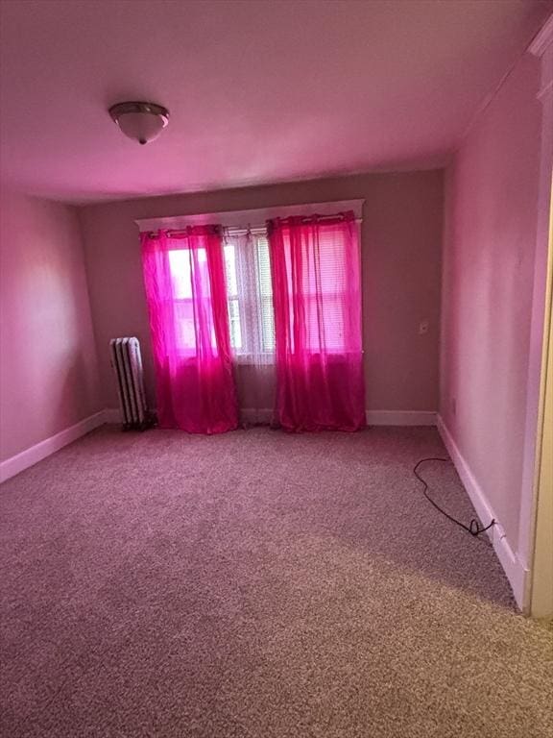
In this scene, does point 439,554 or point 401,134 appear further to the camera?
point 401,134

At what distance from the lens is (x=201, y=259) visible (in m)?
3.93

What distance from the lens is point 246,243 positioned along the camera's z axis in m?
3.89

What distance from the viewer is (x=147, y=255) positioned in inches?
158

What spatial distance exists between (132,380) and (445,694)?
3.55m

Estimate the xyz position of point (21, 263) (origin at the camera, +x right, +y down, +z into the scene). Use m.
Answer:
(-2.17, -0.89, 3.51)

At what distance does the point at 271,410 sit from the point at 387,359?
1.26 meters

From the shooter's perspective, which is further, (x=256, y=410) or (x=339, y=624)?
(x=256, y=410)

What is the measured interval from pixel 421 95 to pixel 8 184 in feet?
9.96

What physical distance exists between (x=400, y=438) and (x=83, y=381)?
3217mm

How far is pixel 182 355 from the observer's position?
416cm

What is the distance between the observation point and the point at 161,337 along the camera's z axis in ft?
13.5

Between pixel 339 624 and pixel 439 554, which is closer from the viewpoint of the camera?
pixel 339 624

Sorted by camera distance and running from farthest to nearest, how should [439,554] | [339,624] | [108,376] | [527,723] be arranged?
[108,376], [439,554], [339,624], [527,723]

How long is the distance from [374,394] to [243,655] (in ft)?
9.08

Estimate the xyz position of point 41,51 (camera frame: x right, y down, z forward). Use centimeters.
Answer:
(-85, -115, 150)

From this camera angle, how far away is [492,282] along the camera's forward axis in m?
2.18

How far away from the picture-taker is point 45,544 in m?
2.41

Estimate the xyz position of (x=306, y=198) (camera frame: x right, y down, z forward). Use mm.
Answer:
(275, -1548, 3750)

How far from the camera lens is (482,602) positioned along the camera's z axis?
1808 millimetres

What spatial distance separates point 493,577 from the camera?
196cm

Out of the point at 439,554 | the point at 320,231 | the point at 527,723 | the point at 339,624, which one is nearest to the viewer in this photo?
the point at 527,723

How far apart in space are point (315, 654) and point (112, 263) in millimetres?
3930
